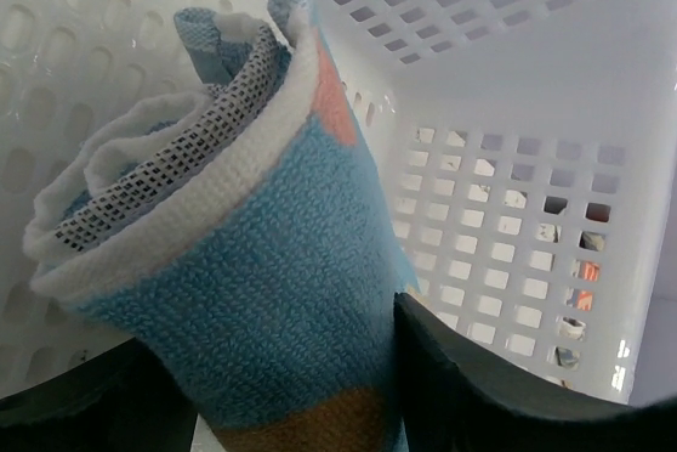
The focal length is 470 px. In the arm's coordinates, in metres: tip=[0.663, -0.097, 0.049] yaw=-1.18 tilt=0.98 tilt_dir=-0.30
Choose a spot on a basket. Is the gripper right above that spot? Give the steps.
Basket: at (512, 57)
Where the gripper would land: (257, 282)
Offset right in the picture ~ 0.075 m
Offset up in the picture ~ 0.079 m
Picture right, in the arm's axes = (cos(yaw), sin(yaw)) = (cos(-1.18), sin(-1.18)) = (0.381, -0.925)
Picture up, in the arm's axes = (-sin(yaw), cos(yaw)) = (0.925, 0.381)
Move = offset right * picture right + offset up * picture up = 0.075 * (0.381, -0.925) + 0.079 * (0.925, 0.381) = (0.102, -0.039) m
Goal = tip + move = (0.663, -0.097) + (0.102, -0.039) = (0.765, -0.136) m
Length of the move = sqrt(0.102**2 + (-0.039)**2) = 0.109 m
Lined up (within 0.02 m)? 0.109 >= 0.02, so no
